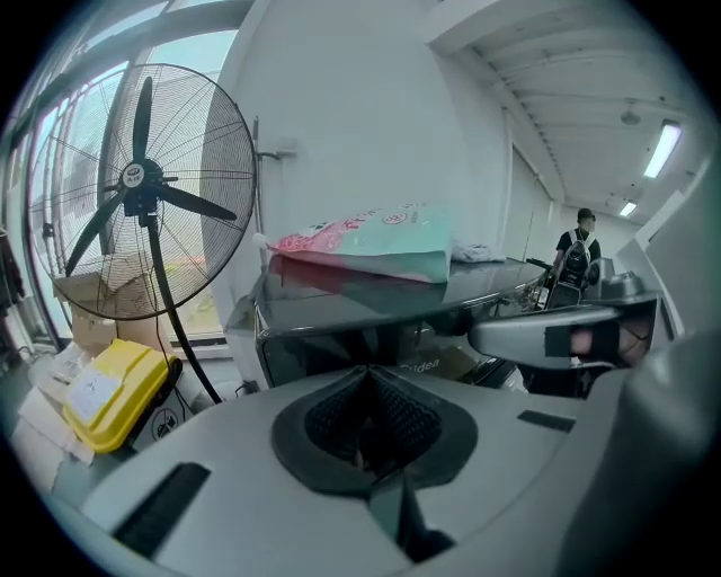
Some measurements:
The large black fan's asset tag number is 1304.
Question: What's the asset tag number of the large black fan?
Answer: Asset tag 1304

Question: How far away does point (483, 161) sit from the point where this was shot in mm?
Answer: From the lens, point (483, 161) is about 1039 millimetres away.

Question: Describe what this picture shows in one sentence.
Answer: A fisheye view from a gripper in a white-walled room, with a big black fan by the windows, a pink and mint-green bag on a dark glossy table, a yellow-lidded bin and a person wearing a backpack in the background.

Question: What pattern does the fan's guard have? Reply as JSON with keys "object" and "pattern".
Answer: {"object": "fan guard", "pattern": "wire mesh"}

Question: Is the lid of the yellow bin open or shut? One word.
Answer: Shut

